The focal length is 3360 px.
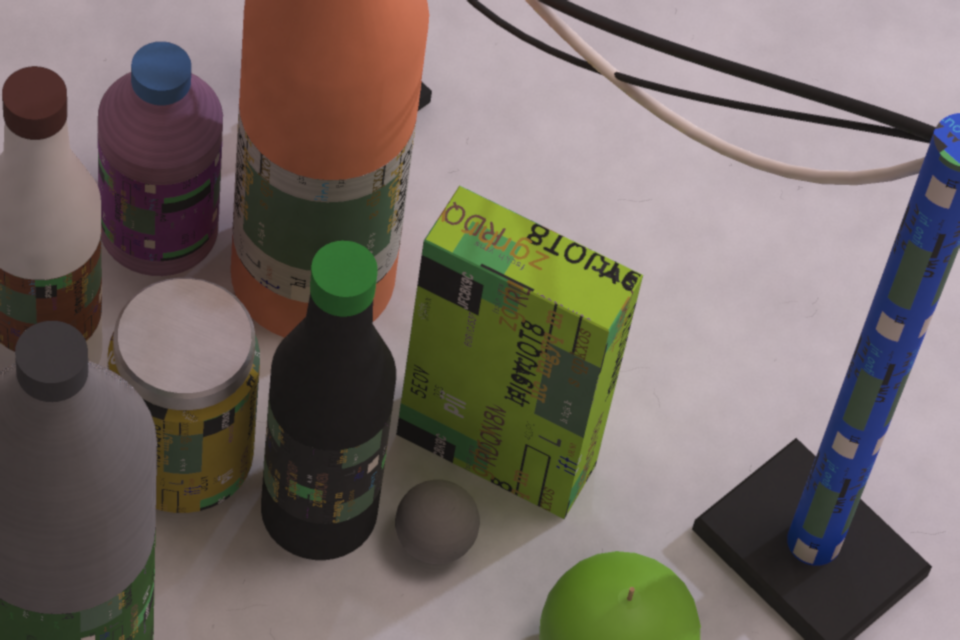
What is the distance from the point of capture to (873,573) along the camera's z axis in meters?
1.71

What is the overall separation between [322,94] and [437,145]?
270 millimetres

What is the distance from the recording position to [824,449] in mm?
1625

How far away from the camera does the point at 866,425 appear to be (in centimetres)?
158.4

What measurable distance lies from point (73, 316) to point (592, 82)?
35.3 cm

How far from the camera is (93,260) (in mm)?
1654

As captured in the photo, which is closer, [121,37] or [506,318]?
[506,318]

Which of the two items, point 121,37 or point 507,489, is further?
point 121,37

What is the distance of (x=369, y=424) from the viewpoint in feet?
5.23

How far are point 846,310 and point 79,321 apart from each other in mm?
416

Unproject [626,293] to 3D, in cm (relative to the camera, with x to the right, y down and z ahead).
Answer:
(6.9, -1.2, 157.6)

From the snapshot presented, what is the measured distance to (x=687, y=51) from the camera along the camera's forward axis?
153.3 cm

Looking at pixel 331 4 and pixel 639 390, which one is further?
pixel 639 390

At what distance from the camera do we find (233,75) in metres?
1.85

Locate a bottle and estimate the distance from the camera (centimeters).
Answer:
(74, 495), 142.8 centimeters

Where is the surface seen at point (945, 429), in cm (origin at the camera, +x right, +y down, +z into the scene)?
(24.6, 5.8, 177.4)

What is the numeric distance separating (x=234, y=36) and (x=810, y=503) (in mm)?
438

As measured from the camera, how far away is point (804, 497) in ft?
5.48
